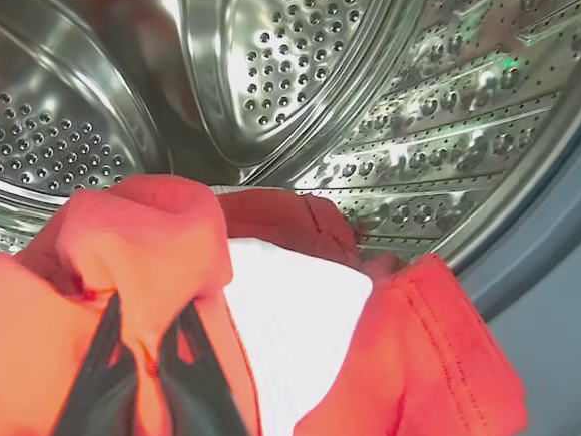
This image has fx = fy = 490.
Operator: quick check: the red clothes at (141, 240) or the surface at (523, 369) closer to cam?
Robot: The red clothes at (141, 240)
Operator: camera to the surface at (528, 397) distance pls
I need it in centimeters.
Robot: 17.7 cm
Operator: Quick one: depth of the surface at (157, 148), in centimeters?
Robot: 45.2 cm
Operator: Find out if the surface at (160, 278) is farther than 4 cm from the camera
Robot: Yes
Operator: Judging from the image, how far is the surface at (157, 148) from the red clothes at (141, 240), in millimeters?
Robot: 369 mm
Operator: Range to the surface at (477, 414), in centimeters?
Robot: 17.4 cm
